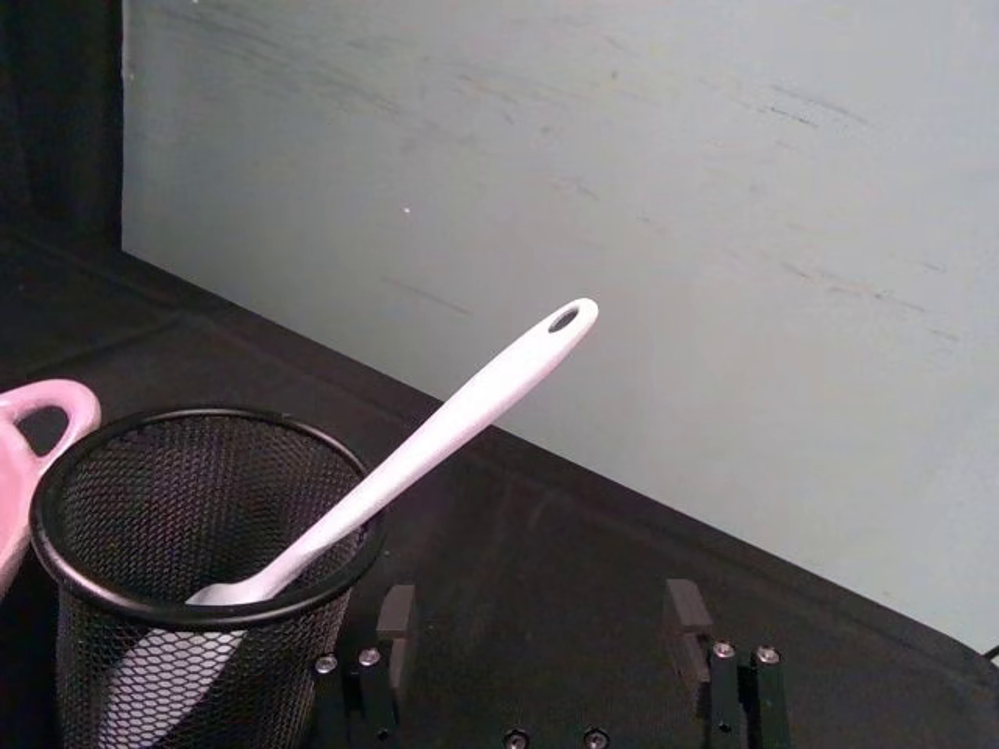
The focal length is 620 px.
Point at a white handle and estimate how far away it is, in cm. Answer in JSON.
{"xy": [528, 359], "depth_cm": 17.5}
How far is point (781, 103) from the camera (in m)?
0.575
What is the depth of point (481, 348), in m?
0.762
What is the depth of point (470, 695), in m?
0.259
